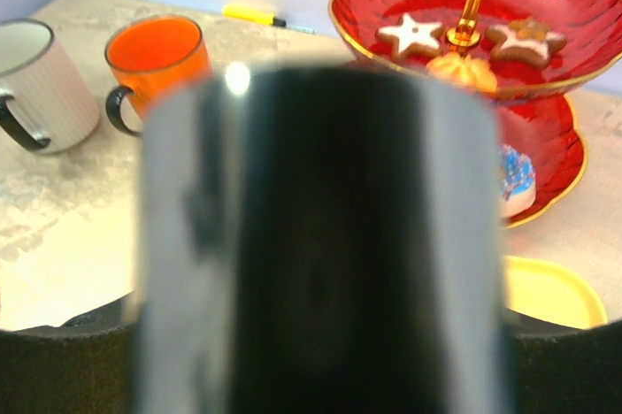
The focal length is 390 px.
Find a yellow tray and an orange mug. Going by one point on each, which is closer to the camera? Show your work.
Yellow tray: at (550, 295), depth: about 27.8 cm
Orange mug: at (157, 53), depth: about 37.7 cm
Depths: 27.8 < 37.7
Answer: yellow tray
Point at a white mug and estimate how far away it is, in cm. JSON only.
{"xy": [3, 50], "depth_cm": 35.8}
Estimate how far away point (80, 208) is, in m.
0.347
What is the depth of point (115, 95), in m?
0.320
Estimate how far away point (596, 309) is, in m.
0.263
